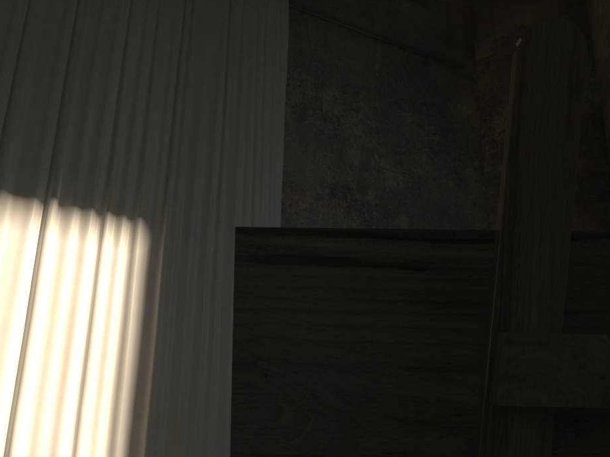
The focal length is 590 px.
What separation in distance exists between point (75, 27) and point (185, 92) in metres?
1.58

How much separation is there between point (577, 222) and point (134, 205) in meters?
6.97

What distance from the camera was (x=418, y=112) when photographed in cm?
1053

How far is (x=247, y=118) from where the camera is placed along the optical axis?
870 centimetres

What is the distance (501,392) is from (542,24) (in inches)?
9.8

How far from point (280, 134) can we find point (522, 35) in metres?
8.59

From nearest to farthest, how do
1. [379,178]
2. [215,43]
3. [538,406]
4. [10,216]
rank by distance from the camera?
[538,406]
[10,216]
[215,43]
[379,178]

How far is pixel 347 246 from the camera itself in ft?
1.34

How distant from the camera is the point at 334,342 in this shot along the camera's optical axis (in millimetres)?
399

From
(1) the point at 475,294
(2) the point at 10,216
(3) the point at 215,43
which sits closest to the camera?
(1) the point at 475,294

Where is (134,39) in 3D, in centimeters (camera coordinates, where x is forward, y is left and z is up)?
(837, 234, 256)

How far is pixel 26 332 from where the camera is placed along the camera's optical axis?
252 inches

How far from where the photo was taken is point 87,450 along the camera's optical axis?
20.3ft

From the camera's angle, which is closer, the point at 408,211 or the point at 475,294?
the point at 475,294

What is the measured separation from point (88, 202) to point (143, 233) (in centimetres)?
75

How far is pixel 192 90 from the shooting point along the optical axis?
334 inches

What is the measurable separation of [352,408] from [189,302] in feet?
23.4

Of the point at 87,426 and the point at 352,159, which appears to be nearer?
the point at 87,426

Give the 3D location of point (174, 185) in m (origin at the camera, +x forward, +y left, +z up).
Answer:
(7.86, 1.73, 0.56)

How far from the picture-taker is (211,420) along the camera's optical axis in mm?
6854

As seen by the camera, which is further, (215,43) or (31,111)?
(215,43)

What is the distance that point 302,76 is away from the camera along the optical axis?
9677 millimetres

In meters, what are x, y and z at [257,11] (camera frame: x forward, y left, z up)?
(9.54, 0.74, 3.33)
